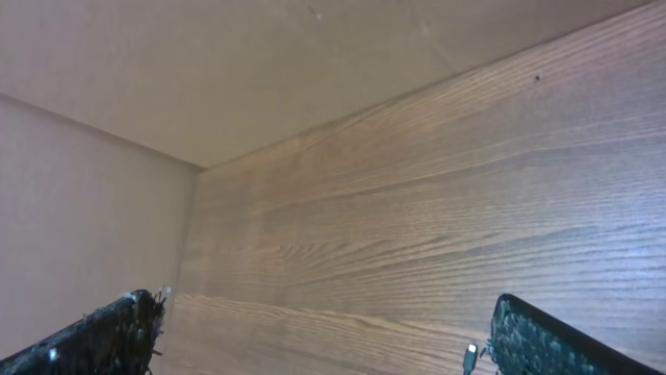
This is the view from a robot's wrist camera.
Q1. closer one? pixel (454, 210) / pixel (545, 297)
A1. Pixel (545, 297).

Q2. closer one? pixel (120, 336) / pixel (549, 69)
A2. Pixel (120, 336).

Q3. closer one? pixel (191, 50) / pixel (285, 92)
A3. Pixel (191, 50).

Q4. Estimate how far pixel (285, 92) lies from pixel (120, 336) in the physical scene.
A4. About 59.6 cm.

